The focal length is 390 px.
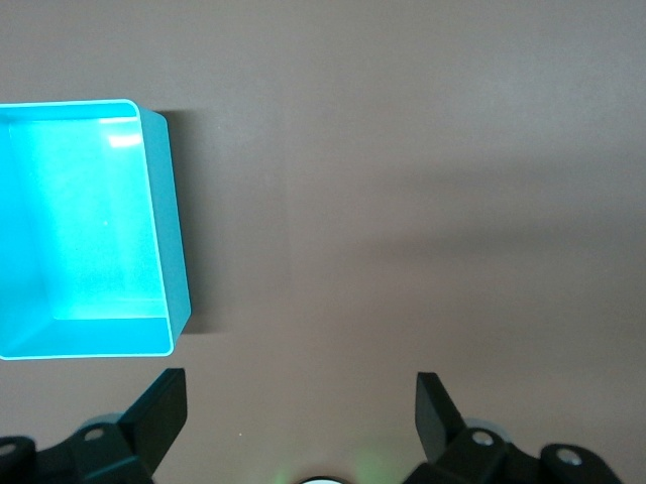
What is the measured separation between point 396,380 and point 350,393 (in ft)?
0.254

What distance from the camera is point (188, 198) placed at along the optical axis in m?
0.559

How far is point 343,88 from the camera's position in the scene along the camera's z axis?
1.704 feet

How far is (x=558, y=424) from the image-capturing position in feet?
2.142

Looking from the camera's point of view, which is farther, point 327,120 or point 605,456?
point 605,456

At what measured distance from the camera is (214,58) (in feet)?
1.678

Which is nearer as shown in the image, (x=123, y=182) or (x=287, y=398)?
(x=123, y=182)

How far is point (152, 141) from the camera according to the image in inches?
18.88

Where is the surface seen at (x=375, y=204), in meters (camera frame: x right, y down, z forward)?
(0.071, -0.060, 0.559)

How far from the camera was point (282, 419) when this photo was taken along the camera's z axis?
0.653 meters

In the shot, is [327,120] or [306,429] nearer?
[327,120]

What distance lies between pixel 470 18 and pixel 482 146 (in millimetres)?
163

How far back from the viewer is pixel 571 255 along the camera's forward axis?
0.576 metres

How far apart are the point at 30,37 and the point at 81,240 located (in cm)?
27.3

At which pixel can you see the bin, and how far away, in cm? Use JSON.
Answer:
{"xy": [166, 243], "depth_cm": 51.1}

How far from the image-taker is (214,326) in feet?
2.002

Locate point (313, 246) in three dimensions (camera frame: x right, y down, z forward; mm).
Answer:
(-19, 0, 576)

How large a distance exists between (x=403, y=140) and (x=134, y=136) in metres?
0.371
